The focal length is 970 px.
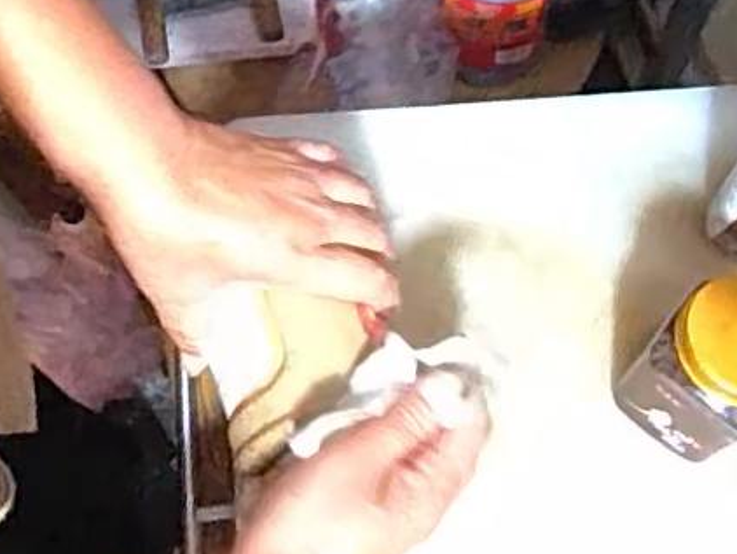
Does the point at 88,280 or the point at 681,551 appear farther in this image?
the point at 88,280

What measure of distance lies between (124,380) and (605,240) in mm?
831

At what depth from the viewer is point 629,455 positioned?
56.0 cm

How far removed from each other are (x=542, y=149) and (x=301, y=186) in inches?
8.46

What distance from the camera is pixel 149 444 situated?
1.300 metres

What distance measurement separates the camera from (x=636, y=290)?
583mm

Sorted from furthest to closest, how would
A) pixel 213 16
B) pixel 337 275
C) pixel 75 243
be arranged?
pixel 75 243
pixel 213 16
pixel 337 275

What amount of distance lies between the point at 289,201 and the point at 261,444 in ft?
0.363

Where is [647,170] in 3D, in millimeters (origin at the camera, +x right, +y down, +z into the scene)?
(176, -67, 609)

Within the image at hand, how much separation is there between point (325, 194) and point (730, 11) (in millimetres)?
946

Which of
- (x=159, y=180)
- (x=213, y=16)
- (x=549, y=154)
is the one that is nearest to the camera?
(x=159, y=180)

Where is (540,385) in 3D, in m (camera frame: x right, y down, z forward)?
(0.102, 0.064, 0.577)

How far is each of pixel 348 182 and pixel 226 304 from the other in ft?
0.276

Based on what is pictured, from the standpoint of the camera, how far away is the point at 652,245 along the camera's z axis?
59.2cm

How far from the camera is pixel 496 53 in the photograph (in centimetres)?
105.3

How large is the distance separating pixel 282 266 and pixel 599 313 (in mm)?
230

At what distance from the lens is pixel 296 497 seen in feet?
1.286

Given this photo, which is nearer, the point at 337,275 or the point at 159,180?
the point at 159,180

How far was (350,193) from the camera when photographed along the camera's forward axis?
475 millimetres

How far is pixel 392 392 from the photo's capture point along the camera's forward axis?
0.434 m

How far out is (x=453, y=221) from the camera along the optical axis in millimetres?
595

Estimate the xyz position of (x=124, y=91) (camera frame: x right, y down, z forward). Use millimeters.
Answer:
(-98, -75, 395)

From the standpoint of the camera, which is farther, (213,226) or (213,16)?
(213,16)
